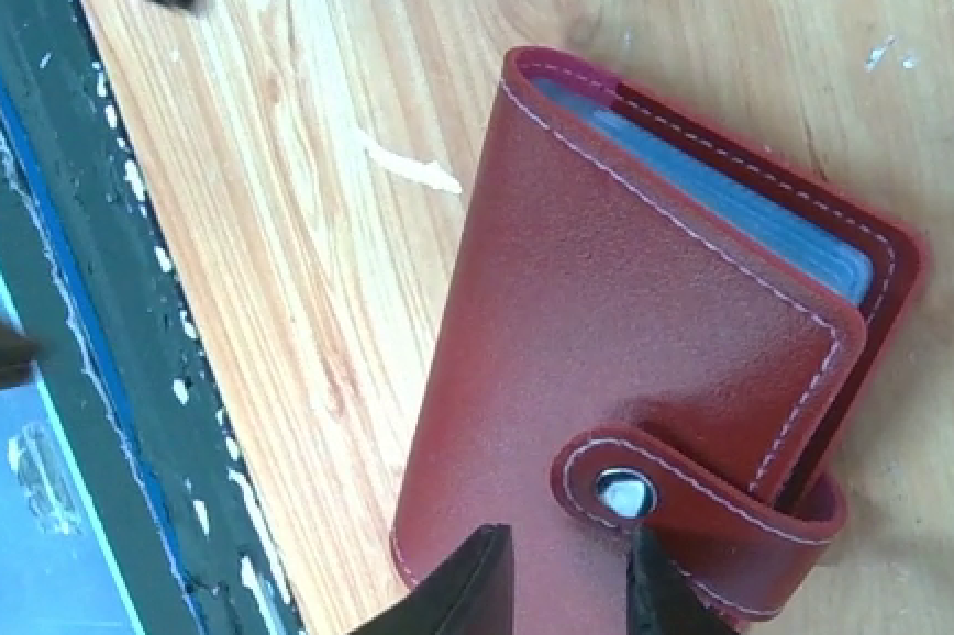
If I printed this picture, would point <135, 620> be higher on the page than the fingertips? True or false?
False
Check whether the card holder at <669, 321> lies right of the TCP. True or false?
True
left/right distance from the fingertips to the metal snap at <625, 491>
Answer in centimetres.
right by 1
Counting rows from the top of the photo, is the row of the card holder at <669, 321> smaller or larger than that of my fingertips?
Smaller
